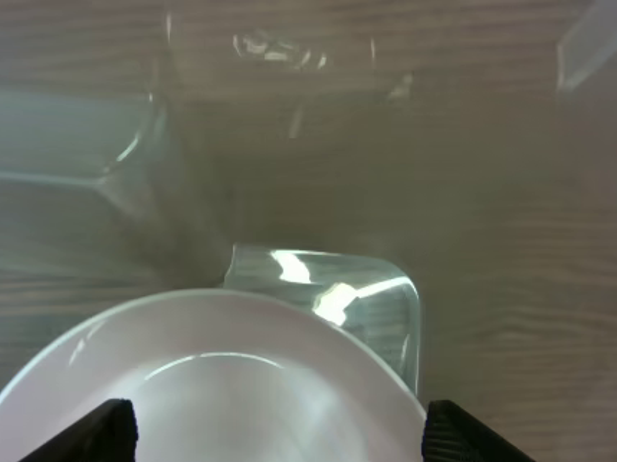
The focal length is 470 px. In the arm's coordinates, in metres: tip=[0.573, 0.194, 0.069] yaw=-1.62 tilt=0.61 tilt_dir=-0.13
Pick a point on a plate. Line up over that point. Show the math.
Plate: pixel (216, 372)
Where the gripper would land: (263, 401)
Gap right in the image ≈ -0.014 m
Gap up in the image ≈ 0.008 m
Image right, in the arm's axes = (cos(yaw), sin(yaw)) = (cos(-1.62), sin(-1.62)) = (-0.049, -0.999)
Image up, in the arm's axes = (-sin(yaw), cos(yaw)) = (0.999, -0.049)
Move = gap right * image right + gap up * image up = -0.014 * (-0.049, -0.999) + 0.008 * (0.999, -0.049) = (0.009, 0.014) m
Target = tip + move = (0.573, 0.194) + (0.009, 0.014) = (0.582, 0.208) m
Distance to move = sqrt(0.009^2 + 0.014^2) = 0.017 m
Already lined up (within 0.02 m)? 0.017 < 0.02, so yes
